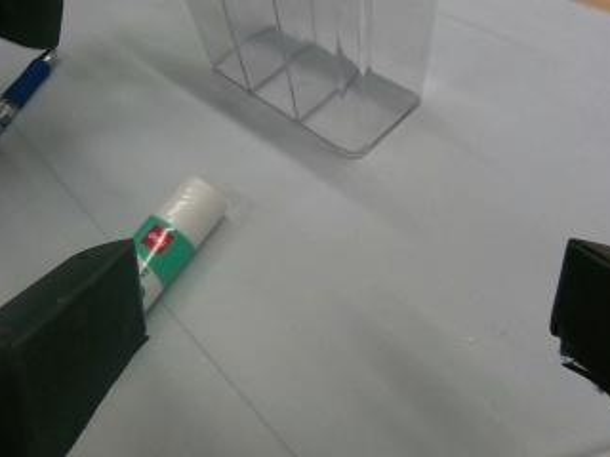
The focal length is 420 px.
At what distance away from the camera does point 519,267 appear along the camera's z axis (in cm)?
17.3

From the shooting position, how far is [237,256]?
193 mm

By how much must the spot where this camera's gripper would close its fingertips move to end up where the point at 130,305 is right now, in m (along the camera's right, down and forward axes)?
(-0.044, 0.009, -0.030)

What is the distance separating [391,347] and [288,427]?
4.9 cm

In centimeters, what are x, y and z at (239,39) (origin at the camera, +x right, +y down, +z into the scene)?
(-3.5, -10.1, 21.9)

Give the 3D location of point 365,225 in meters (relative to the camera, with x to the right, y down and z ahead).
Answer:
(0.028, -0.001, 0.193)

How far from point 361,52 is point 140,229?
0.119 meters

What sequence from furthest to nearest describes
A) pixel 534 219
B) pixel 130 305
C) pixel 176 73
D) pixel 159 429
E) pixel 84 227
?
pixel 176 73
pixel 84 227
pixel 534 219
pixel 159 429
pixel 130 305

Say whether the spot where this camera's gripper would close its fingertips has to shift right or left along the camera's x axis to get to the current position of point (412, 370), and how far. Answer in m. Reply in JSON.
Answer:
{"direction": "right", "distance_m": 0.031}

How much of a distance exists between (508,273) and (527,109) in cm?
9.9

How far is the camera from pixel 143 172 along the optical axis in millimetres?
228

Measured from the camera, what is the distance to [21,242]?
21.3 cm

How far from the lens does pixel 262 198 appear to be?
208 mm

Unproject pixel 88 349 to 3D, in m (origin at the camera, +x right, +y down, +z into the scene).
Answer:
(-0.036, 0.020, 0.069)

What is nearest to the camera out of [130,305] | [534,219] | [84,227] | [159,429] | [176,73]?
[130,305]

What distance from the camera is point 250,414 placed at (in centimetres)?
15.7

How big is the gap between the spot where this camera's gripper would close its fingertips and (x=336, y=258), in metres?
0.075

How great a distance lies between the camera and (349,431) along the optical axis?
0.149 meters

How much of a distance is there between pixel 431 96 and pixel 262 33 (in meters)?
0.099

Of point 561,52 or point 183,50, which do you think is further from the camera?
point 183,50

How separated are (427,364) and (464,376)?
0.013m

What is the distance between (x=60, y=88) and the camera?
27.7cm

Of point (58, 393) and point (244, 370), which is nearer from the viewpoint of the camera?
point (58, 393)

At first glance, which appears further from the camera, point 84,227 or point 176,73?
point 176,73

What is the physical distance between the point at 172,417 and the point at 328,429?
6.0cm

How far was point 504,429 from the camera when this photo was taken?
14.3 cm

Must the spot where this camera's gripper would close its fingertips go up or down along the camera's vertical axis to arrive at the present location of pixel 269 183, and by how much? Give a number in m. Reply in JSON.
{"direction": "up", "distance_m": 0.029}
